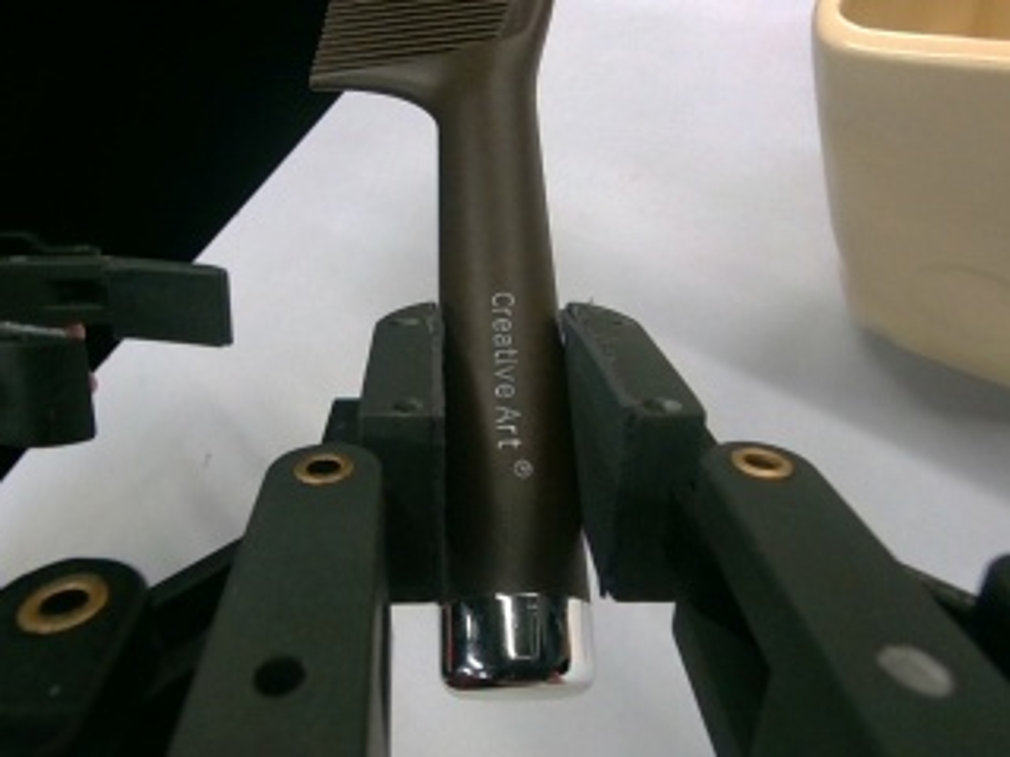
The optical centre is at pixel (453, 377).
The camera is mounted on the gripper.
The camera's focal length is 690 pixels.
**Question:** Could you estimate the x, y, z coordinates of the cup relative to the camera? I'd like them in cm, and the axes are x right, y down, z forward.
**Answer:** (8.8, -5.0, 11.7)

